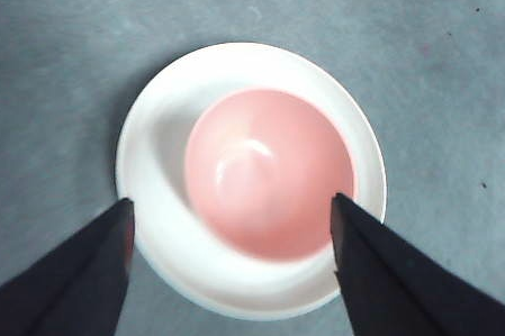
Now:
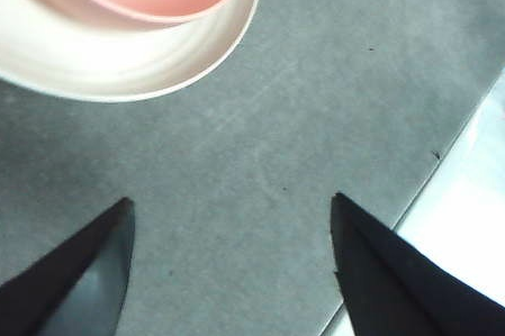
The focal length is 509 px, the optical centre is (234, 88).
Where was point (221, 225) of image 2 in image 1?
out of view
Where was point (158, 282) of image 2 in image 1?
out of view
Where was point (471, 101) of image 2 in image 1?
out of view
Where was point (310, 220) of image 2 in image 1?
out of view
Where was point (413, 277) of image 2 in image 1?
on the gripper
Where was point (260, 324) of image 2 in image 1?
out of view
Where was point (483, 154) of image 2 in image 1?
out of view
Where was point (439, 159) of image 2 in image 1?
out of view
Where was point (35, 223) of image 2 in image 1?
out of view
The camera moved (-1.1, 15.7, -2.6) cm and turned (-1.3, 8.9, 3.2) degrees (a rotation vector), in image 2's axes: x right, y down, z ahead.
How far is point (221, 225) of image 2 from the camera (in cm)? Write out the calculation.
Match in image 1: out of view, so can't triangulate
Estimated depth ≈ 34.1 cm
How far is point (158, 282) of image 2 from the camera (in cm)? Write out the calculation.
Match in image 1: out of view, so can't triangulate
Estimated depth ≈ 31.2 cm
